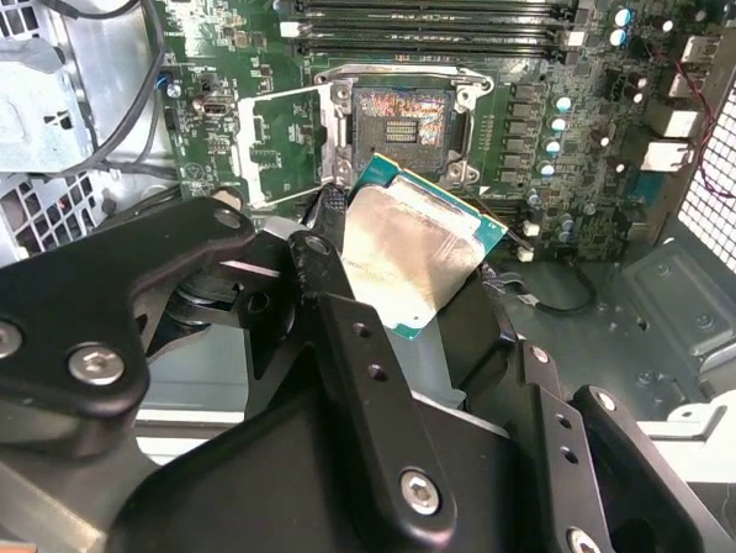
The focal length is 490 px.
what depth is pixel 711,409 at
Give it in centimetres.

22.0 centimetres

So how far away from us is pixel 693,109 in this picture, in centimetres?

26.0 centimetres

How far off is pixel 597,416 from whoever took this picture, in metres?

0.104 metres

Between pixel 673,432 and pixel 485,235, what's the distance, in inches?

6.4 inches

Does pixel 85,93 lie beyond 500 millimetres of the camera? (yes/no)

No

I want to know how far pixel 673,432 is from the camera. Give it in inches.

8.9 inches

